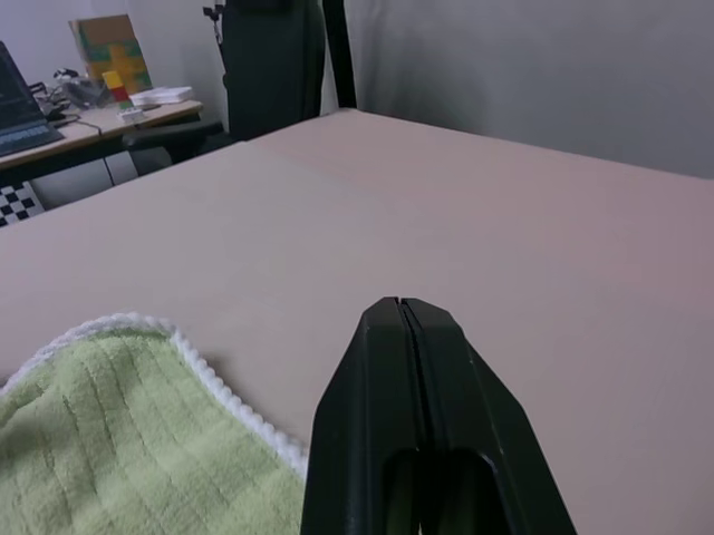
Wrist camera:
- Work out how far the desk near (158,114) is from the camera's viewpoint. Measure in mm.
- 1167 mm
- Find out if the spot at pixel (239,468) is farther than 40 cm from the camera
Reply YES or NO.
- NO
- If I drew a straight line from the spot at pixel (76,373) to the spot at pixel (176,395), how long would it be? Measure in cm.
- 5.4 cm
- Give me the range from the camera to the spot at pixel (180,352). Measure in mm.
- 243 mm
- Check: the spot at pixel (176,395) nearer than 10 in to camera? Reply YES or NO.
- YES
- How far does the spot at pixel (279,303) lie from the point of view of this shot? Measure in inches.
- 11.4 in
